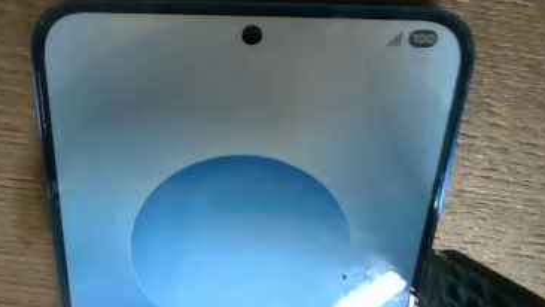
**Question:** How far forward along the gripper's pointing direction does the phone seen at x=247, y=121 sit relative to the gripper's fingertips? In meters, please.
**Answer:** ~0.007 meters

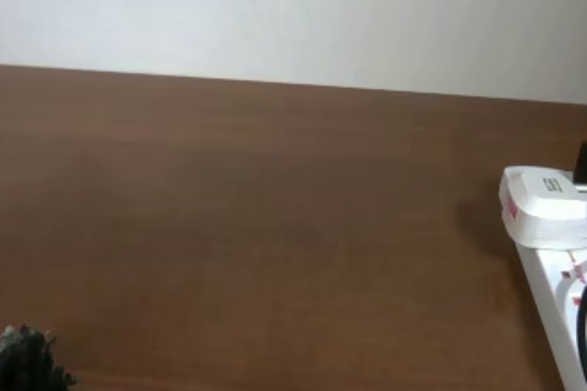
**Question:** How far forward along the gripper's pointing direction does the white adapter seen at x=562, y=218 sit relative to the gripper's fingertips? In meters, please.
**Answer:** ~0.228 meters

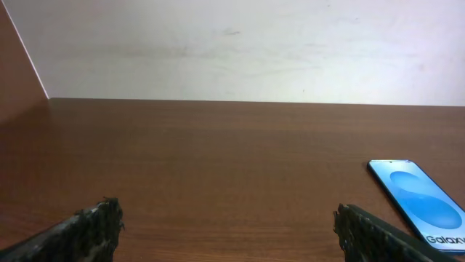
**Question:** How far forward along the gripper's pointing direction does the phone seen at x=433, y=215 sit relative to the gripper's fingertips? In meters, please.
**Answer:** ~0.147 meters

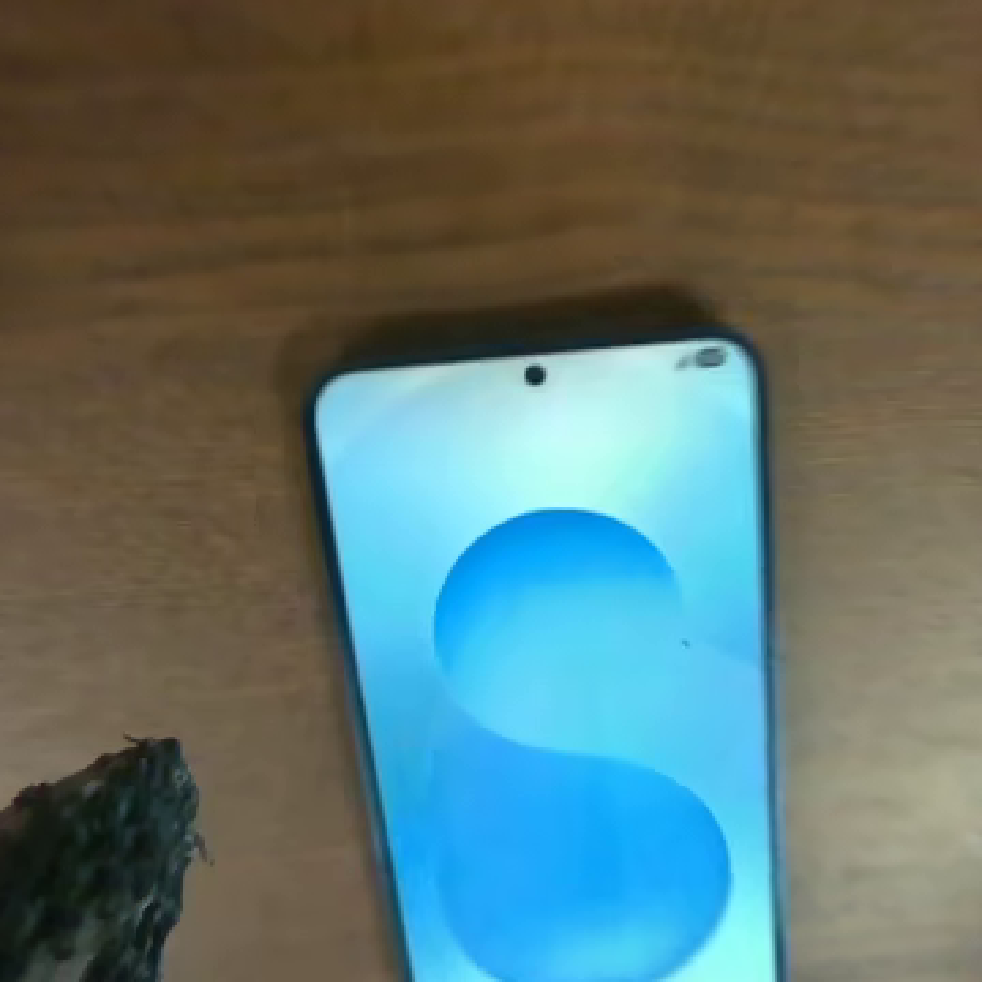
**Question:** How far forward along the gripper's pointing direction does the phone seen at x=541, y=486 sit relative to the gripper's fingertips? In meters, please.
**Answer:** ~0.062 meters

